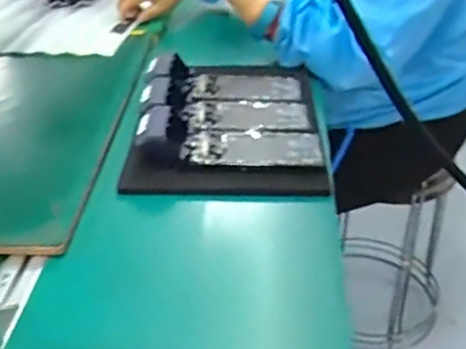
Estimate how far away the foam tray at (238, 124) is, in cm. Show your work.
Edge pixels: (118, 180), (330, 180)
Physical size ≈ 28.5 cm
Apparent size = 330 - 118 = 212 px
Focal length ≈ 580 px
Depth = focal length × physical size / apparent size = 580 × 28.5 / 212 = 78.0 cm
